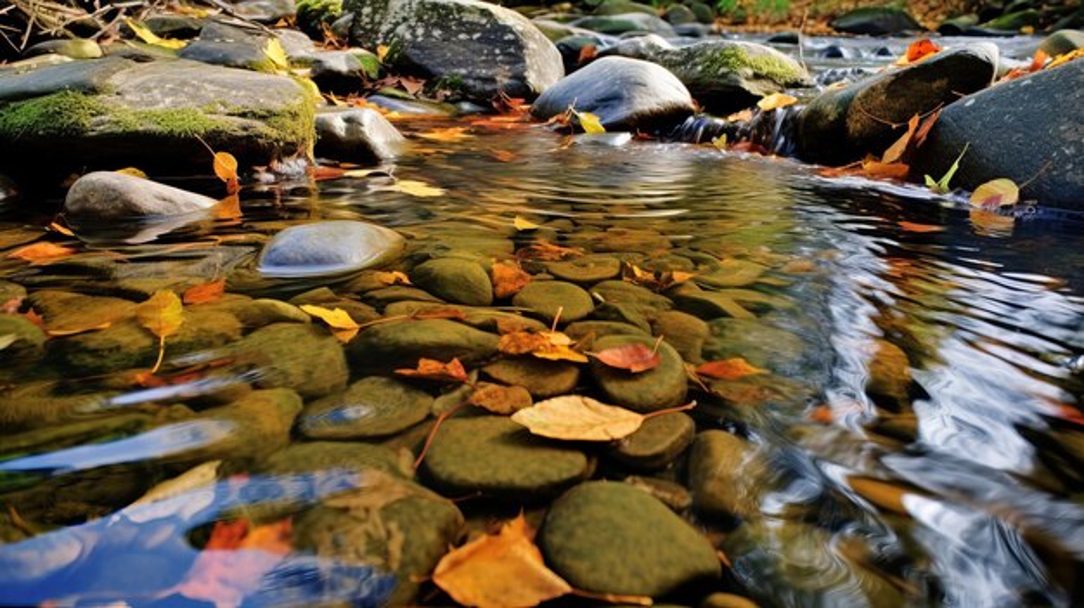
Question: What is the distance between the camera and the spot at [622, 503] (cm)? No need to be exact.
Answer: It's about 52 centimeters away.

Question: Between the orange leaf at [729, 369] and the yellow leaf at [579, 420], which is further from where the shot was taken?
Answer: The orange leaf, by depth.

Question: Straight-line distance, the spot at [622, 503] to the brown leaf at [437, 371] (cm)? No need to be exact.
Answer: About 23 centimeters.

